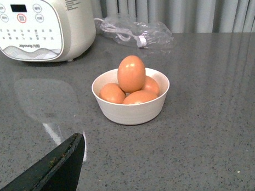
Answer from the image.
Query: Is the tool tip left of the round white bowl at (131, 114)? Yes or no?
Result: no
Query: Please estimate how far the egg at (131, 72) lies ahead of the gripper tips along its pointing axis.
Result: around 21.3 cm
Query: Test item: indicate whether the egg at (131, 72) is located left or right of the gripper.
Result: left
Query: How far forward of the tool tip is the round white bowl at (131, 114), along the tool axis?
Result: around 16.8 cm
